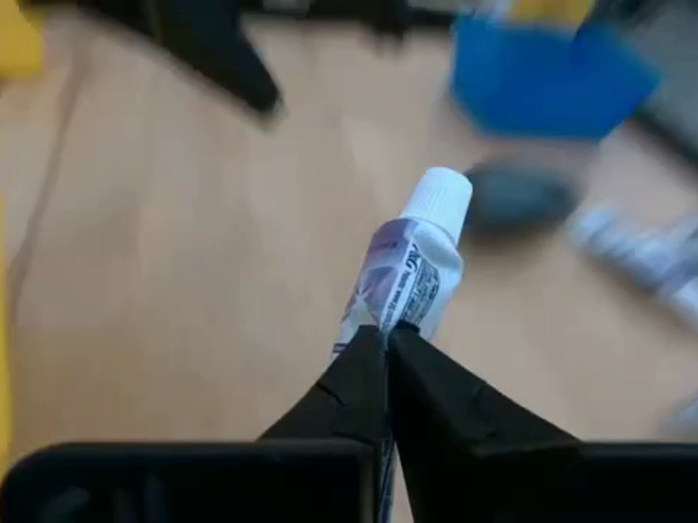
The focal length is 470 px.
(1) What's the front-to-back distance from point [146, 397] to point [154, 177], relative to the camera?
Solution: 9.5 cm.
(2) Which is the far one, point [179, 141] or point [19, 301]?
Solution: Point [179, 141].
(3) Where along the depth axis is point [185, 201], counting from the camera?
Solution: 26.4 cm.
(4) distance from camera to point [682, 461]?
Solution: 3.4 cm.
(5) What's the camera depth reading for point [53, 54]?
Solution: 35.9 cm.
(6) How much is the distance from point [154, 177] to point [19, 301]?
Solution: 10.5 cm.
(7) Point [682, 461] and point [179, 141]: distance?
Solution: 31.7 cm.
